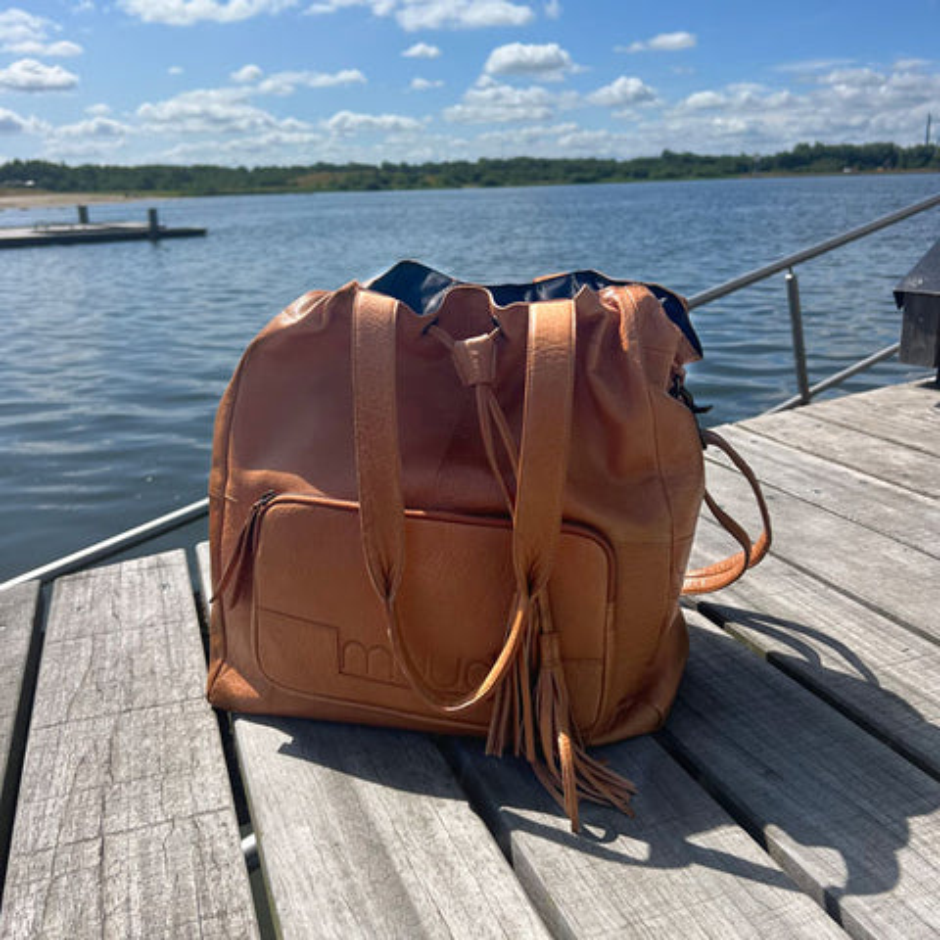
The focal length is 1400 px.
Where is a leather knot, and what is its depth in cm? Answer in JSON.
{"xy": [470, 355], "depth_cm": 101.0}
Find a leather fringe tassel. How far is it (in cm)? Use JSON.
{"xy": [551, 725], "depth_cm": 101.1}
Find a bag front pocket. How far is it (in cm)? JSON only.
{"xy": [433, 608], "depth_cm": 102.3}
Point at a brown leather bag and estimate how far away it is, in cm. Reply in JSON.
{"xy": [463, 514], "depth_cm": 101.6}
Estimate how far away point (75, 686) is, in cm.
119.2
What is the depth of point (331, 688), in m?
1.070
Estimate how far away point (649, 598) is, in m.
1.022
